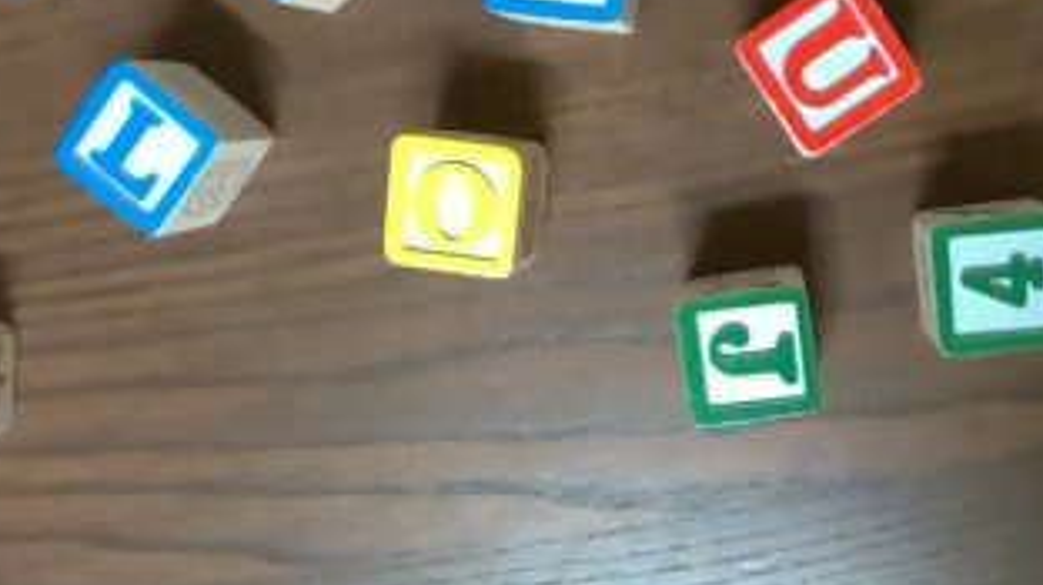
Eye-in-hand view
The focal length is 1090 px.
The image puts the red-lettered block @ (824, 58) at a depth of 23 cm.
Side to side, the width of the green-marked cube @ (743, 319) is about 3 cm.
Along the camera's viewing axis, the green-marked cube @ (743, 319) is 25 cm out.
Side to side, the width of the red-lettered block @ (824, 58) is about 3 cm.
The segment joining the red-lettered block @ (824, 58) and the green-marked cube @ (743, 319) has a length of 6 cm.
